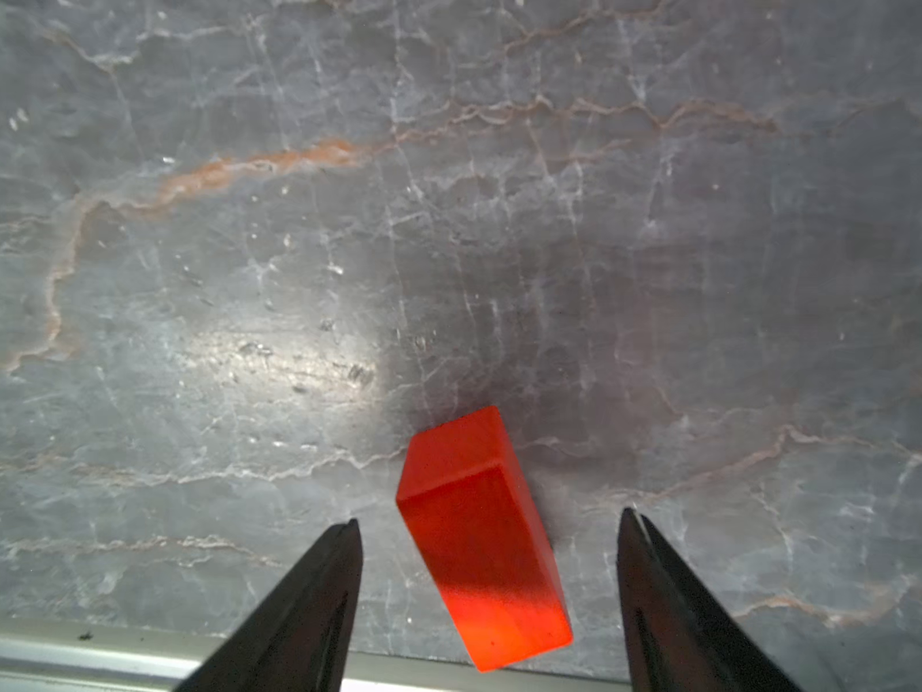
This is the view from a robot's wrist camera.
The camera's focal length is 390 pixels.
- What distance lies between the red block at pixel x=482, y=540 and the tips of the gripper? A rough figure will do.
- 4 mm in a straight line.
